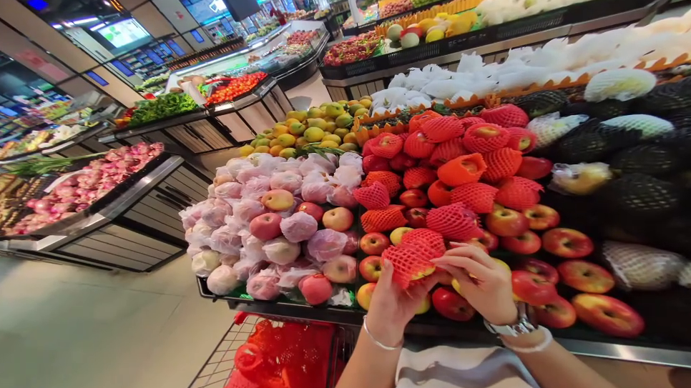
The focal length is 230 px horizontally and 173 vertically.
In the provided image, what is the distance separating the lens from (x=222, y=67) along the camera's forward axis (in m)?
4.900

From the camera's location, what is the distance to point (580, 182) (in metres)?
0.445

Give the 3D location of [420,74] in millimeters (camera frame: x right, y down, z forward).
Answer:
(327, -697, 980)

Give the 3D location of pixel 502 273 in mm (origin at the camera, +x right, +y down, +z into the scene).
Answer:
(183, 123, 273)

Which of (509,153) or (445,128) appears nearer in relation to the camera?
(509,153)

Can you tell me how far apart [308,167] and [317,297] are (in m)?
0.495

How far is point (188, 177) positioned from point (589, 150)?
261.1 centimetres

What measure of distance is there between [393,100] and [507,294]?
905mm

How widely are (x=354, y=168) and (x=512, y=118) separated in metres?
0.406

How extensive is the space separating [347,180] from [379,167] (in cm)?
11.1

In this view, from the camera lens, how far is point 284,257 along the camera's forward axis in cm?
54.2

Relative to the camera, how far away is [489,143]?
18.34 inches

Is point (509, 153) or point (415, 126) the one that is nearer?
point (509, 153)

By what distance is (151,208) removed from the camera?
1.835 meters

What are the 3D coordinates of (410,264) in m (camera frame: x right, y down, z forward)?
(0.087, 0.124, 0.310)

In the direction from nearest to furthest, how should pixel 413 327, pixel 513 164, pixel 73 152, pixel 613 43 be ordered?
pixel 413 327 < pixel 513 164 < pixel 613 43 < pixel 73 152

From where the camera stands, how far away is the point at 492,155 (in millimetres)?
482

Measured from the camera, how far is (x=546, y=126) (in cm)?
48.8

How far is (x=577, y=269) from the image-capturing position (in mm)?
408

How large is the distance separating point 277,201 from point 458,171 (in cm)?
44.5

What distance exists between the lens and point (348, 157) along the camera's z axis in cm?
66.1

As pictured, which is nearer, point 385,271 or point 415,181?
point 385,271

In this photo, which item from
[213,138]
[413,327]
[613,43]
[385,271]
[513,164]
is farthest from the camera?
[213,138]
